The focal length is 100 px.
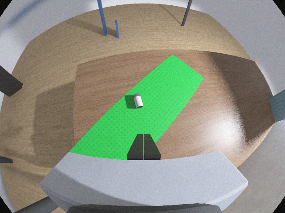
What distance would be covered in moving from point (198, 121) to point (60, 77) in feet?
6.682

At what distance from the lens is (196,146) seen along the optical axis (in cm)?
34.2

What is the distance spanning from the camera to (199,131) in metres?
0.362

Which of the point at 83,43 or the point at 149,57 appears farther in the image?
the point at 83,43

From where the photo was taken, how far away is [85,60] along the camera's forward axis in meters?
1.517

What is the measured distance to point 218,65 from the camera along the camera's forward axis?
1.634 feet

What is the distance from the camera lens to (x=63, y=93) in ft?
4.241

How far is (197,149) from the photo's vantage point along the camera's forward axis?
0.338m

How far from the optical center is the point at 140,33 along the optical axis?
1.806 metres

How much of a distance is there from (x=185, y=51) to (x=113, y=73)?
0.417m

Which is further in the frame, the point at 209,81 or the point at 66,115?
the point at 66,115

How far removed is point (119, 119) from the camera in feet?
1.195

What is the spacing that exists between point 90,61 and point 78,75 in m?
0.094

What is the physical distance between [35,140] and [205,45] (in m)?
3.887

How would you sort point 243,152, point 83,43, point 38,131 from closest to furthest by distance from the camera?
point 243,152
point 38,131
point 83,43

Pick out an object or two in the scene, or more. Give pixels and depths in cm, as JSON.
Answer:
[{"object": "battery", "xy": [138, 100], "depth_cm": 36.3}]

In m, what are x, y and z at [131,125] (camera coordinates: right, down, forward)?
(-0.040, 0.064, 0.360)

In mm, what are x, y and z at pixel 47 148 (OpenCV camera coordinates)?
(-1401, 627, 998)
